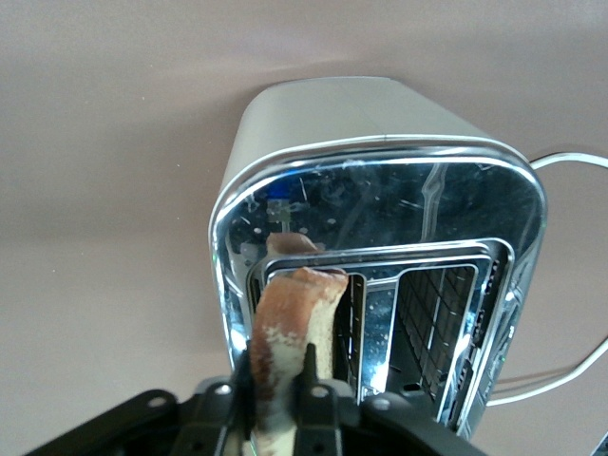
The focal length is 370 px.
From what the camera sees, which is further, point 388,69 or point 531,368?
point 531,368

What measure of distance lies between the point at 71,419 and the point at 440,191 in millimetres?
559

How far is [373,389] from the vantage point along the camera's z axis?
0.21 metres

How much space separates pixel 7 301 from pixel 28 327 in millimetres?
38

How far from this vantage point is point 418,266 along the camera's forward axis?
16.1cm

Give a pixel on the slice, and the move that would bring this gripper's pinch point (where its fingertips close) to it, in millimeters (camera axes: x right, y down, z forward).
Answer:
(294,317), offset (6, -28, -30)

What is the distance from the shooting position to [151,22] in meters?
0.26

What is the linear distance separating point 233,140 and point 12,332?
330mm

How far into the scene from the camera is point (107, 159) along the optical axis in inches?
12.09

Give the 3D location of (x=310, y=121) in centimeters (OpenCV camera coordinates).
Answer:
(0.2, -5.1, 17.3)

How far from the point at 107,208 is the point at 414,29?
0.976 ft

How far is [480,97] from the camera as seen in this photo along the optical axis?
306 mm

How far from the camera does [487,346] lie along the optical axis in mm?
196

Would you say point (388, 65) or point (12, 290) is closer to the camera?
point (388, 65)

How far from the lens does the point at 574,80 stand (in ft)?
1.00

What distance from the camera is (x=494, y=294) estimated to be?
0.580ft

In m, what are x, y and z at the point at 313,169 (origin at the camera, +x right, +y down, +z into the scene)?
(0.002, -0.023, 0.138)

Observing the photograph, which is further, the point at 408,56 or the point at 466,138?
the point at 408,56

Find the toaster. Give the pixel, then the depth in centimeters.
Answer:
[433,204], 14.7 centimeters
